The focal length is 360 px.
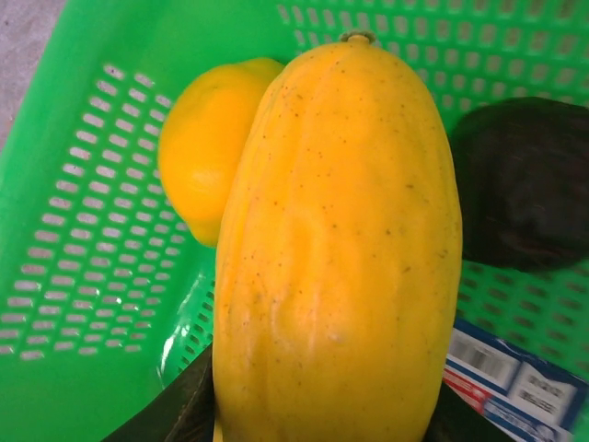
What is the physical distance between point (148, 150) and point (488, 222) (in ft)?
0.471

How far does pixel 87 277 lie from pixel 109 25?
0.107 meters

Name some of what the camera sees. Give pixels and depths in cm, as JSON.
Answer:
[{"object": "long yellow fruit", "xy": [340, 258], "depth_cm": 5.8}, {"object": "rounder yellow fruit", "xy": [198, 148], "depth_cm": 14.4}, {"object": "dark brown fruit", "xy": [525, 180], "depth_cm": 10.3}, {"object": "green basket", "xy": [82, 230], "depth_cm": 15.5}]

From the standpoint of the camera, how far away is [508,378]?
14.0cm

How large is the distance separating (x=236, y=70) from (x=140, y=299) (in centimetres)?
12.4

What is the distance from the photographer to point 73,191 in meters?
0.148

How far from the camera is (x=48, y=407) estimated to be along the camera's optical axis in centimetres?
16.0

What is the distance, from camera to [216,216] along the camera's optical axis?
148 millimetres

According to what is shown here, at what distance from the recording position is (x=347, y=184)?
0.062 meters

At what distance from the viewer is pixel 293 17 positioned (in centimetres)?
14.7

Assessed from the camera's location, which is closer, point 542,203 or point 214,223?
point 542,203

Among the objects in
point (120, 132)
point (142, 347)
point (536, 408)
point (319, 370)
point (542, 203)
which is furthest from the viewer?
point (142, 347)

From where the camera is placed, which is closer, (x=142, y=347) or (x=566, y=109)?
(x=566, y=109)

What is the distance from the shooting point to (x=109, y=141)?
0.153 m

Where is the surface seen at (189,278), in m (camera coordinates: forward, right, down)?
(0.205, -0.062, 0.033)

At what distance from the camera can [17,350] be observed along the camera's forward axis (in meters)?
0.151

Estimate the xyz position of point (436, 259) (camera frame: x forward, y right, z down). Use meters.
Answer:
(0.062, 0.024, 0.007)
